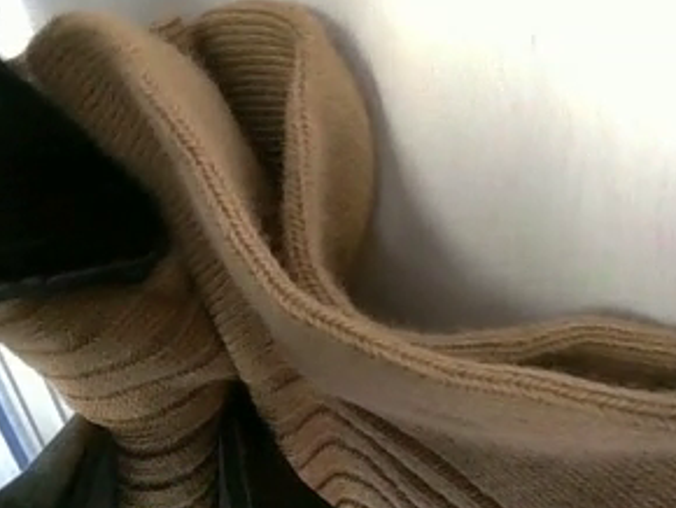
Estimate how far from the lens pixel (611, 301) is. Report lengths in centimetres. 9.3 centimetres.
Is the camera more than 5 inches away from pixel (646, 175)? Nope.
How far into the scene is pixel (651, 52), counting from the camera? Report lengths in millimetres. 77 millimetres.
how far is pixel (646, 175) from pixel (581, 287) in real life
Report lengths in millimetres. 15 millimetres.
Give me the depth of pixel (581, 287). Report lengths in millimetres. 94 millimetres.
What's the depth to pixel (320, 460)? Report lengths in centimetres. 12.0 centimetres.
